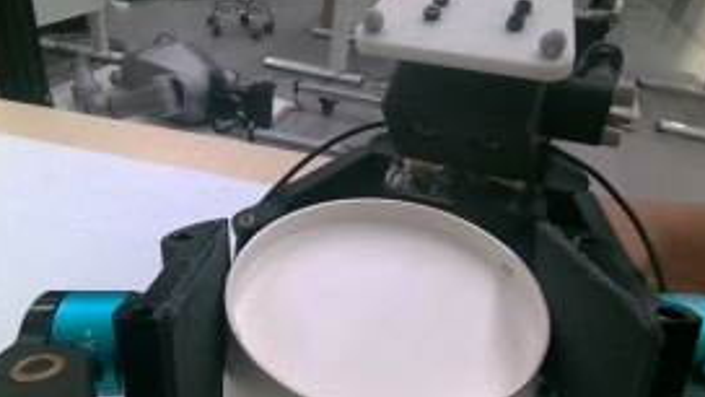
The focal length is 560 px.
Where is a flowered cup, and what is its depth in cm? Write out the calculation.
Position in the image: (377, 374)
Edge pixels: (226, 380), (534, 390)
Size in pixels = √((534 - 226)² + (390 - 380)²) = 308 px
Actual size ≈ 4.7 cm
Distance from the camera = focal length × actual size / size in pixels = 560 × 4.7 / 308 = 8.5 cm
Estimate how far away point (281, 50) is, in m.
2.887
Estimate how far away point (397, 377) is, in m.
0.083
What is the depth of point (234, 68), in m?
2.587
